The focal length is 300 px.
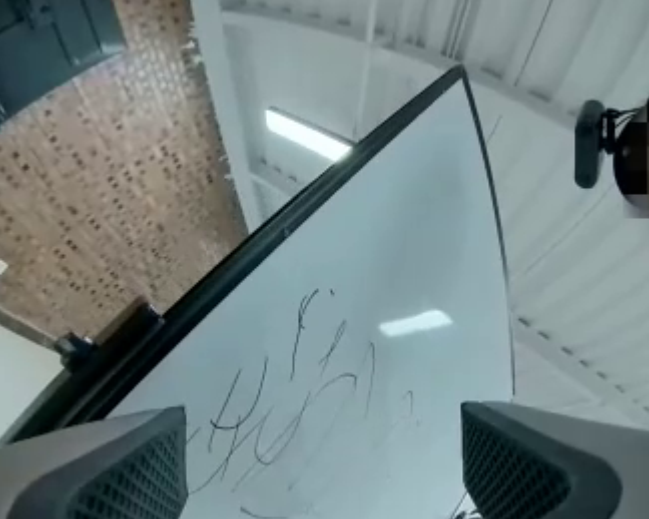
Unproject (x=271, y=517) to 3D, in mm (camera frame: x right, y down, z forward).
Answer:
(-60, 291, 278)

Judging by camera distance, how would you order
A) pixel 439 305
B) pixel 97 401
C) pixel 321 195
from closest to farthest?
pixel 97 401
pixel 321 195
pixel 439 305

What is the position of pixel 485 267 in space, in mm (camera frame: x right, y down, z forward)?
(339, 18, 589)

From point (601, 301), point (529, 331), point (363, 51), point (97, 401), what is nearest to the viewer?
point (97, 401)

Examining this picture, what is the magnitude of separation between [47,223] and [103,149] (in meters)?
0.638

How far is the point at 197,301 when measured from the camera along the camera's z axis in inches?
8.21

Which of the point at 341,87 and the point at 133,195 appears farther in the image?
the point at 133,195

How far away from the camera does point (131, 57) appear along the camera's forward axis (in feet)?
4.993

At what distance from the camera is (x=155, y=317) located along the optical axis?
0.179 m

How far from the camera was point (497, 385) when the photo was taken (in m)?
0.825

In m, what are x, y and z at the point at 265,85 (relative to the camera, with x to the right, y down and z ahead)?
(-0.513, -1.505, 2.364)

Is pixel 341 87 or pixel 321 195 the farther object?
pixel 341 87

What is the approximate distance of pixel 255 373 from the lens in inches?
9.76

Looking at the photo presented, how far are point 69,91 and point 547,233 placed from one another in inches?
123.62

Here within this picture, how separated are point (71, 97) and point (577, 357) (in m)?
4.336

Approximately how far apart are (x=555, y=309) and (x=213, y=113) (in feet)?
10.880

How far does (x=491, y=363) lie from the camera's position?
731 mm

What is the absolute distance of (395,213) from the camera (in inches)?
13.78

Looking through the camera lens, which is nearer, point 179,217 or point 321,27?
point 321,27

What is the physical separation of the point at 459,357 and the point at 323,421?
359 millimetres

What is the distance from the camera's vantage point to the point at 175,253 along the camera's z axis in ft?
9.467

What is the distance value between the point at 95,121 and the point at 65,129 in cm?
20.5

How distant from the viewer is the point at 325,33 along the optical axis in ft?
5.054
